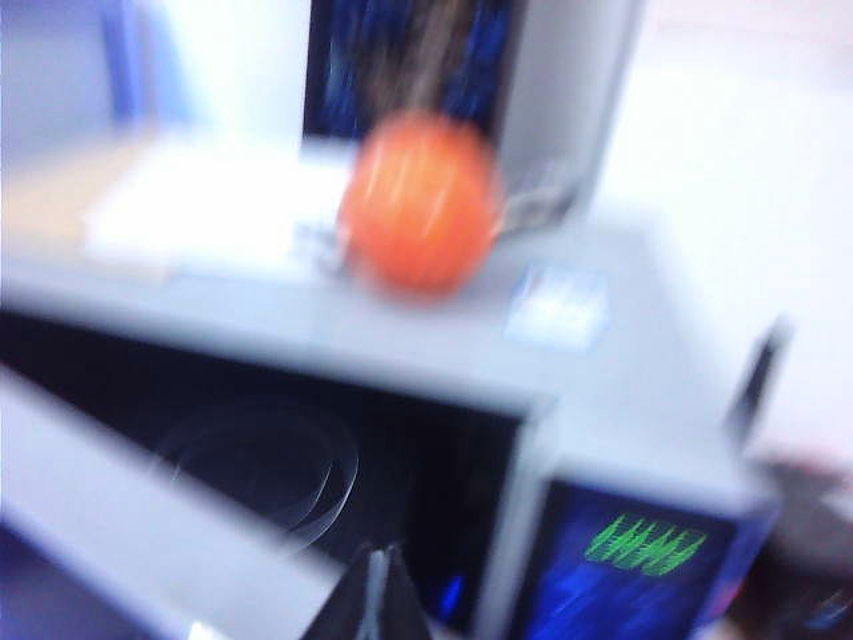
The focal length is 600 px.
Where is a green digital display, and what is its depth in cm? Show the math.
Pixel: (656, 547)
Endpoints: (597, 534), (690, 557)
Span in the image = sqrt((690 - 597)**2 + (557 - 534)**2) = 96 px
Actual span ~ 3.4 cm
Distance = focal length * actual span / span in the image = 600 * 3.4 / 96 = 21.2 cm
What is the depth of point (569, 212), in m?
0.455
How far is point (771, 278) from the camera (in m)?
0.607
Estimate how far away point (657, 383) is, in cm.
26.5
